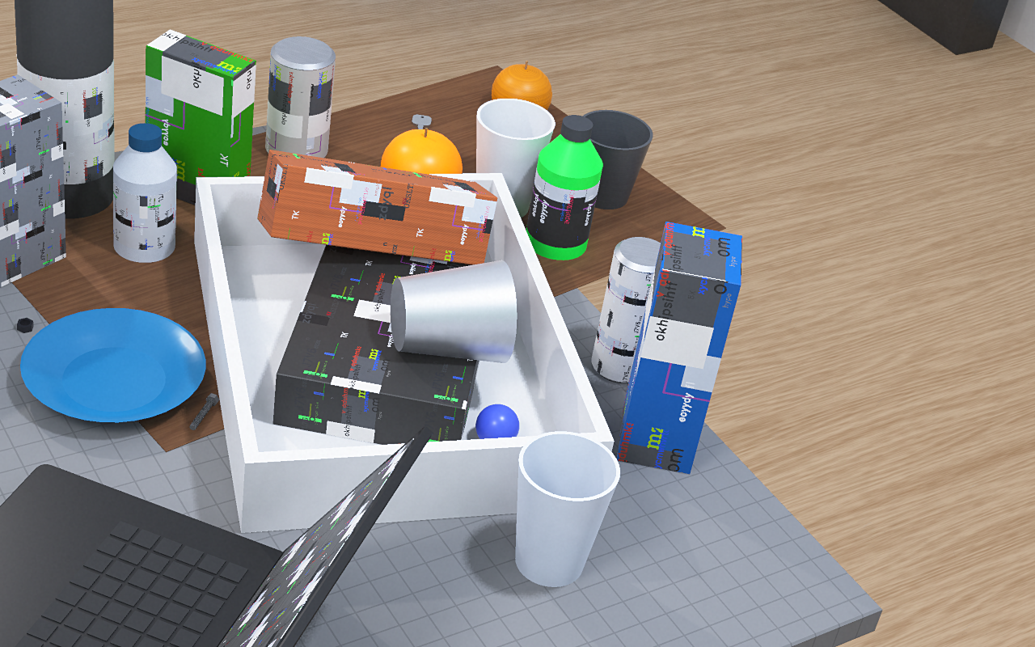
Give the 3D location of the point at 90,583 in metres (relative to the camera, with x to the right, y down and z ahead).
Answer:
(-0.320, 0.195, 1.269)

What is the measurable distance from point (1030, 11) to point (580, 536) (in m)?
3.444

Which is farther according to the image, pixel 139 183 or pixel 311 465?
pixel 139 183

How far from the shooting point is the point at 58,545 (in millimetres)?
1297

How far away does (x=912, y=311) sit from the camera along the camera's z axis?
336.9cm

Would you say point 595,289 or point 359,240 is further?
point 595,289

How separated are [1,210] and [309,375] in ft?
1.082

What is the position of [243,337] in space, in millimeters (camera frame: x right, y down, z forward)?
(-249, 13, 1540)

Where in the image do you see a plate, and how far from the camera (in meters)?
(112, 365), 1.483 meters

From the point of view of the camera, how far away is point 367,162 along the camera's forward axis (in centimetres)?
180.7

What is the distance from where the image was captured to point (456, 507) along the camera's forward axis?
1.390 meters

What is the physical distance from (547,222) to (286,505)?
47.5 cm

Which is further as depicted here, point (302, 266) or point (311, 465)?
point (302, 266)

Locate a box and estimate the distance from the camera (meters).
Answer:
(680, 346), 1.400 meters

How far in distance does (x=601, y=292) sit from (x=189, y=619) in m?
2.078

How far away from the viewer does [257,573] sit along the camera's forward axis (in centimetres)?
130.2

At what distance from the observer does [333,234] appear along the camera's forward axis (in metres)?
1.527

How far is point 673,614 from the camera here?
1.345m

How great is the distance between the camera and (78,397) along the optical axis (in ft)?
4.737
